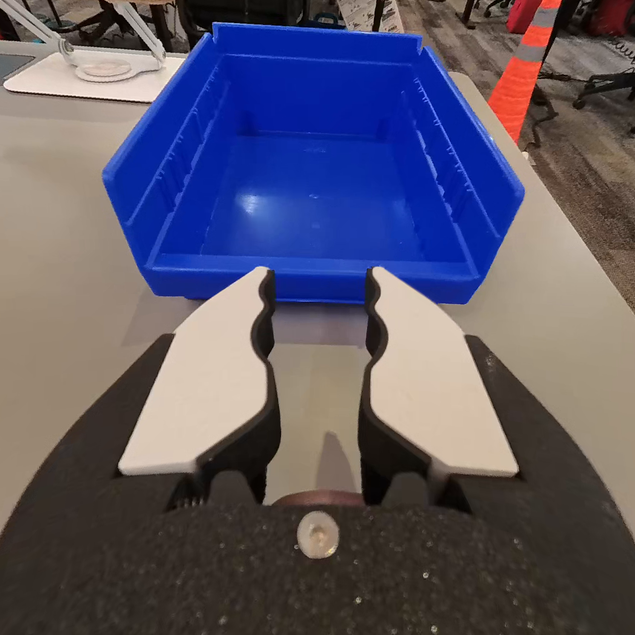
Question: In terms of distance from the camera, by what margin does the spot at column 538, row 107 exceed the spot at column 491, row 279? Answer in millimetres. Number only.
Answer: 1855

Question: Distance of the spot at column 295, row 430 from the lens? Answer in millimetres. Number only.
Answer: 198

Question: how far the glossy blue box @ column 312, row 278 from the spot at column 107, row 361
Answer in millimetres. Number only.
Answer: 139

